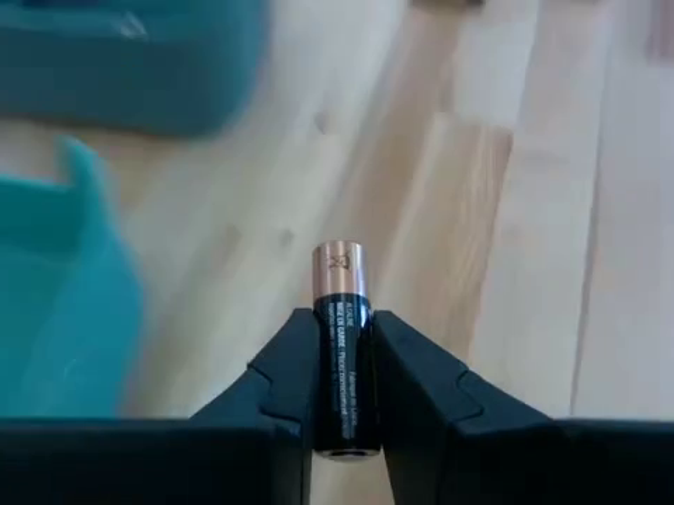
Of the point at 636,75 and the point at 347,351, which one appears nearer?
the point at 347,351

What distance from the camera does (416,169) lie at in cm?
24.1

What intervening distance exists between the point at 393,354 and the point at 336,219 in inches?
5.77

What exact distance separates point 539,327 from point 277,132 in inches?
6.40

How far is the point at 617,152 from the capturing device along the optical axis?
0.251m

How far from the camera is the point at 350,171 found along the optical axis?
238mm

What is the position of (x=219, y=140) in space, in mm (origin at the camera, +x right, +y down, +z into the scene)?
(-64, -61, 244)

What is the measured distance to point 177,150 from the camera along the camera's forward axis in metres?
0.240

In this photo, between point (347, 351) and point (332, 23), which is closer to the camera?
point (347, 351)

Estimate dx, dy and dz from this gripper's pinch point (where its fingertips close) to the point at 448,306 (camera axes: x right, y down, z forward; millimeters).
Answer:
(47, 4, 98)

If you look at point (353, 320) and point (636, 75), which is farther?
point (636, 75)

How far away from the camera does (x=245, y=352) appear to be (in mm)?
193

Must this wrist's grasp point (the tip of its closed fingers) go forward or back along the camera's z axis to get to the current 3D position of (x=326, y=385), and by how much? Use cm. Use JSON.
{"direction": "back", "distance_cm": 2.2}

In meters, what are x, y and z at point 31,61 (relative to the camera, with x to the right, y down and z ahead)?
(-0.133, -0.084, 0.188)

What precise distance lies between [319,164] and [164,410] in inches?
5.49

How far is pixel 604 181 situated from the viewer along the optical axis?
0.242 meters

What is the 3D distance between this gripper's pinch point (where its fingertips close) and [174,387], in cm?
10.9

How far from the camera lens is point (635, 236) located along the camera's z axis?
228mm

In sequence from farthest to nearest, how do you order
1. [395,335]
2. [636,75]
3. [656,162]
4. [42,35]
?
1. [636,75]
2. [656,162]
3. [42,35]
4. [395,335]

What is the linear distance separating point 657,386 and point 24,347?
0.883ft

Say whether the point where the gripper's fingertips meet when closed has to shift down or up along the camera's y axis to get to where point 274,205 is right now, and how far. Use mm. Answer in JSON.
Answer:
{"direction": "up", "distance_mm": 44}

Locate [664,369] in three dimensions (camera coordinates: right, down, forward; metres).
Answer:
(0.138, 0.049, 0.199)

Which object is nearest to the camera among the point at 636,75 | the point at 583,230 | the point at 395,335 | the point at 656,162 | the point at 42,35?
the point at 395,335

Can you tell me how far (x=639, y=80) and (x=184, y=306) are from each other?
0.284m

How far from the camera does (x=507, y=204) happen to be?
23.3cm

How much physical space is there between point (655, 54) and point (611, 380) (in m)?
0.209

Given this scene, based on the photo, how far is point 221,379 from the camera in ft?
0.616
